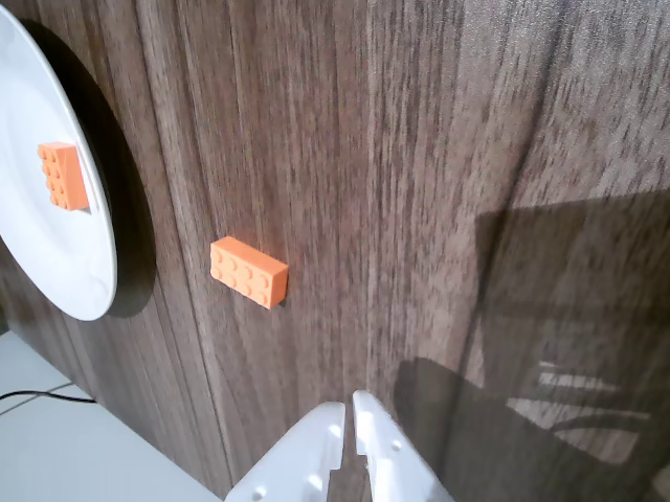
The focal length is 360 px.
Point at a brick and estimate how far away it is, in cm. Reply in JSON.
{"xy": [62, 175], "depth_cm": 19.8}
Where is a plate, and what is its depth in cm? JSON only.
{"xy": [62, 261], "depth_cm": 27.2}
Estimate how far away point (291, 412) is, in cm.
19.2
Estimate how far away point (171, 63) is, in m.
0.15
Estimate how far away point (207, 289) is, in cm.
19.6
